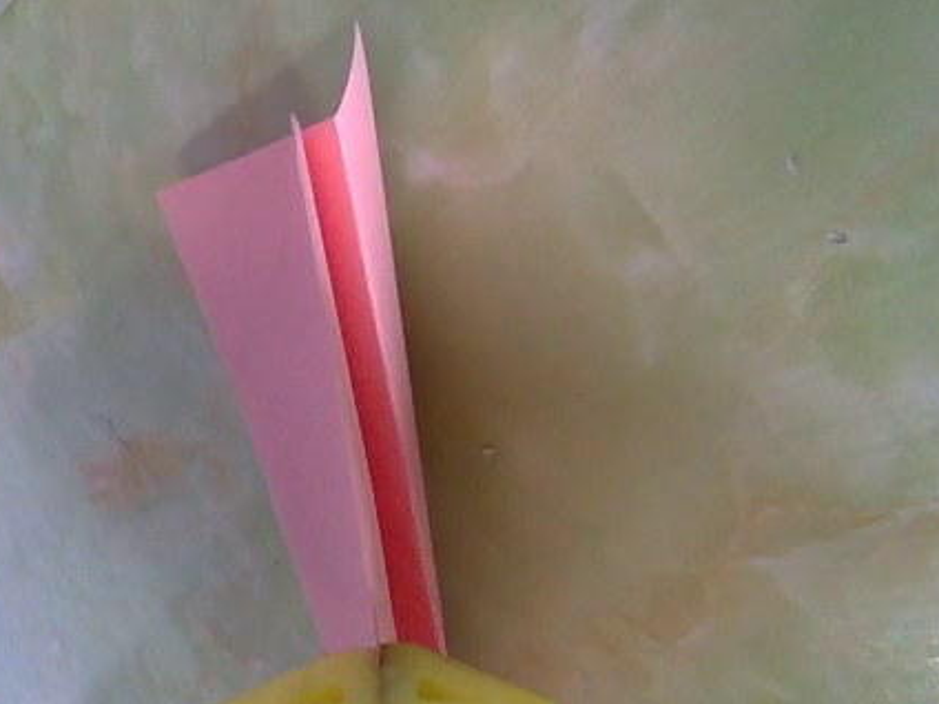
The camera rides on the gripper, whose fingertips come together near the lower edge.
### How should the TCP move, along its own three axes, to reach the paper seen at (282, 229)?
0.015 metres to the left; 0.031 metres up; 0.069 metres forward.

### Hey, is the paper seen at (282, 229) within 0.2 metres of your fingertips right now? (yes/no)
Yes.

